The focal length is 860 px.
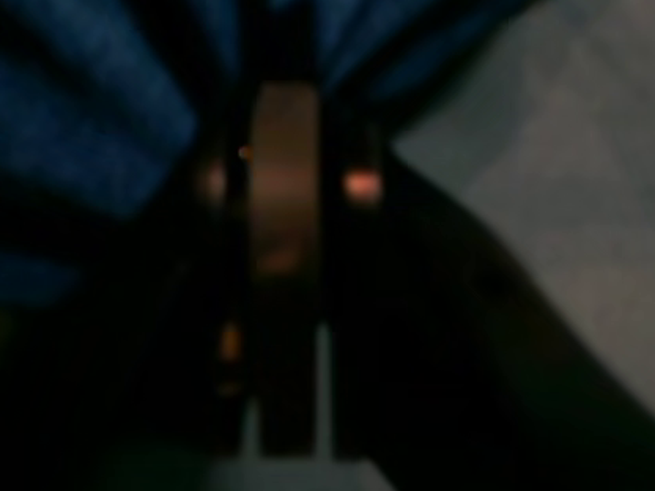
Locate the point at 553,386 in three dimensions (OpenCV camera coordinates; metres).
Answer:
(0.017, 0.011, 0.067)

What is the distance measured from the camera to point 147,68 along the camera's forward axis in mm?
119

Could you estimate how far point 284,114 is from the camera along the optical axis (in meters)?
0.10

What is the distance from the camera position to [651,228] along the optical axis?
142 millimetres

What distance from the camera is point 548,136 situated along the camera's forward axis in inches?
5.59

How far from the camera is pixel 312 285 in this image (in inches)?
3.72

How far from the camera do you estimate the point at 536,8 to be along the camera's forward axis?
0.14 metres

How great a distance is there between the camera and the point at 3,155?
0.389ft

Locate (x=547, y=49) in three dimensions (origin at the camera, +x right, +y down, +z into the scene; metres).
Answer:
(0.036, -0.033, 0.143)

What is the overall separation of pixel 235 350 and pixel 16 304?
0.157 ft

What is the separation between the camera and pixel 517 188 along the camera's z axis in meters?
0.14

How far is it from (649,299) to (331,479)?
5.9 centimetres

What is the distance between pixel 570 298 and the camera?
0.14 m

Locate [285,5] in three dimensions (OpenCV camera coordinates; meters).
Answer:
(-0.005, -0.031, 0.110)
